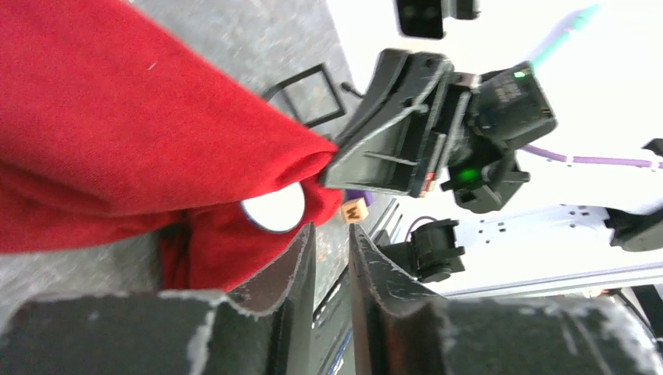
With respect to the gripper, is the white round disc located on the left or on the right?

left

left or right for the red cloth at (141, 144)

left

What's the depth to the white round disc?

~18.2cm

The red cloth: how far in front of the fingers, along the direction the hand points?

~4.2cm

